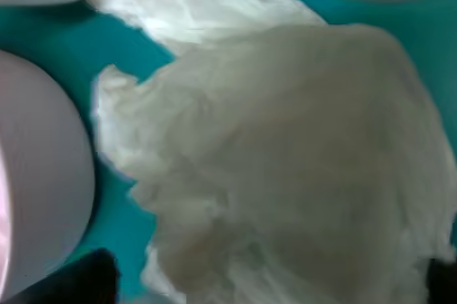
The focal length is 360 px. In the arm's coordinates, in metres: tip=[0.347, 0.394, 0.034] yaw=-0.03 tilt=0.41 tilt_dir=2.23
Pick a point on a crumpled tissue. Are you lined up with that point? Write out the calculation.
Crumpled tissue: at (275, 162)
Going straight down, the gripper lands at: (271, 269)
Gap right in the image ≈ 0.005 m
Gap up in the image ≈ 0.031 m
Image right, in the arm's axes = (cos(yaw), sin(yaw)) = (cos(-0.03), sin(-0.03)) = (1.000, -0.030)
Image up, in the arm's axes = (-sin(yaw), cos(yaw)) = (0.030, 1.000)
Move = gap right · image right + gap up · image up = 0.005 · (1.000, -0.030) + 0.031 · (0.030, 1.000) = (0.006, 0.031) m
Goal = tip + move = (0.347, 0.394) + (0.006, 0.031) = (0.353, 0.425) m
Length of the move = √(0.006² + 0.031²) = 0.032 m
Lined up (within 0.02 m)? 0.032 ≥ 0.02, so no
